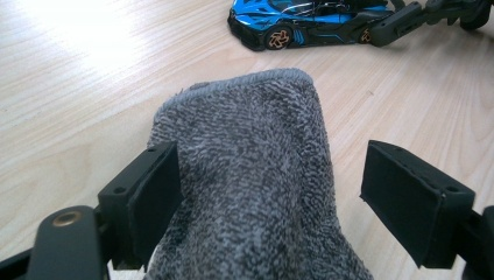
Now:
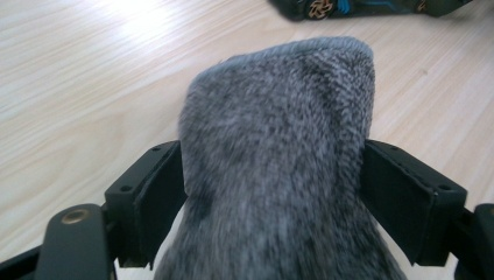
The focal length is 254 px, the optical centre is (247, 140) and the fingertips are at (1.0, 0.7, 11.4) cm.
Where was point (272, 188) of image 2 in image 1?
[244, 200]
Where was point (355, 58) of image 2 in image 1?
[304, 85]
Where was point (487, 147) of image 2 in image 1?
[426, 155]
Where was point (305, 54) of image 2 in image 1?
[264, 83]
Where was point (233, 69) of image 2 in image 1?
[199, 98]
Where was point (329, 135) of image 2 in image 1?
[291, 151]
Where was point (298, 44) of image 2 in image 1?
[256, 75]
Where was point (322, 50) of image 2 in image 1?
[278, 79]
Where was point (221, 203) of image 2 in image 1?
[198, 222]
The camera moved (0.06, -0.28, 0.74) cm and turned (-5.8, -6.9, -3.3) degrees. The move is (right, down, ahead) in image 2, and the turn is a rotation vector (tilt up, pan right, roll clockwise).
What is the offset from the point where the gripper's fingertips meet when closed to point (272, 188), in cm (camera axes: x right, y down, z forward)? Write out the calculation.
In image 1: (244, 200)
Lens distortion: small, but the point shifts too little to triangulate reliably
Estimated depth: about 8.3 cm
Right of the camera = (x - centre x) * depth / focal length = (272 - 247) * 8.3 / 254 = 0.8 cm
Down from the camera = (y - centre y) * depth / focal length = (188 - 140) * 8.3 / 254 = 1.6 cm
Offset = (right, down, depth) - fingertips = (0.8, 1.6, 8.3) - (1.0, 0.7, 11.4) = (-0.2, 0.9, -3.1) cm
Between the fingers? maybe
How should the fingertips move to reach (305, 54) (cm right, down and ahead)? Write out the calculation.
In image 1: (264, 83)
Lens distortion: small
Corrected for the turn = (264, 83) rotated by (5.8, 6.9, 3.3) degrees = (300, 56)
Shift in x = 300 - 305 = -5 px, too small to triangulate
Estimated depth: about 10.5 cm
Right of the camera = (x - centre x) * depth / focal length = (305 - 247) * 10.5 / 254 = 2.4 cm
Down from the camera = (y - centre y) * depth / focal length = (54 - 140) * 10.5 / 254 = -3.6 cm
Offset = (right, down, depth) - fingertips = (2.4, -3.6, 10.5) - (1.0, 0.7, 11.4) = (1.4, -4.3, -0.9) cm
Between the fingers? no
